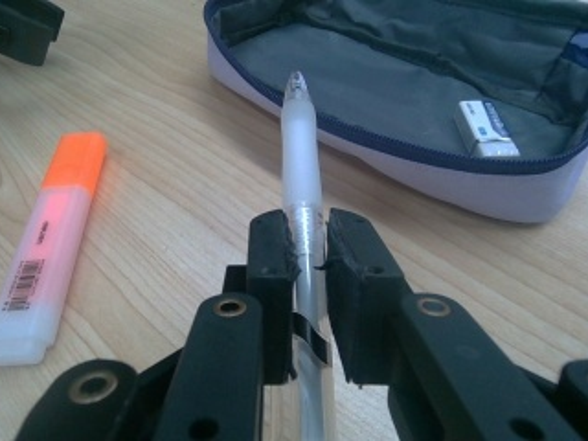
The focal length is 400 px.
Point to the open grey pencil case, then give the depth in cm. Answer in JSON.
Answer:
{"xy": [438, 101], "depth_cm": 23.3}

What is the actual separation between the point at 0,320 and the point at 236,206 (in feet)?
0.35

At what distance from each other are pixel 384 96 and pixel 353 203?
0.08 m

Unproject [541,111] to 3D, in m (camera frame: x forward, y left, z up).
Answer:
(0.226, -0.136, 0.060)

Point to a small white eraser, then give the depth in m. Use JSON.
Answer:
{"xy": [484, 125], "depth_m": 0.205}

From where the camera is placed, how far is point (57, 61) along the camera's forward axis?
0.29 metres

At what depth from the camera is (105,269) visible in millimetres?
176

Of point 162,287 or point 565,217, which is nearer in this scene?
point 162,287

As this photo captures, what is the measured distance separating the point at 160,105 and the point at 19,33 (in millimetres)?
81

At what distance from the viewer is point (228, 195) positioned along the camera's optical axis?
0.20 metres

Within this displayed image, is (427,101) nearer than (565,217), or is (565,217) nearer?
(565,217)

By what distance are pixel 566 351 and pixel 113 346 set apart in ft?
0.57

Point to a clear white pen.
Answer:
[302,149]

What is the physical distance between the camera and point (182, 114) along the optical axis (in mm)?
244

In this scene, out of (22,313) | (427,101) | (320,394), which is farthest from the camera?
(427,101)

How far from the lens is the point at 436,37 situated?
26.0 centimetres

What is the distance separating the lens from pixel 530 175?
0.16 metres

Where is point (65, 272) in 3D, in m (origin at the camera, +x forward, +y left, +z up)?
(0.164, 0.097, -0.022)

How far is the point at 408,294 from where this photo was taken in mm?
75

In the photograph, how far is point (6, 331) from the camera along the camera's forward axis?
14.3 centimetres

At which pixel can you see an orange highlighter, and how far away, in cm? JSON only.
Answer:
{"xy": [52, 245], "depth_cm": 16.6}
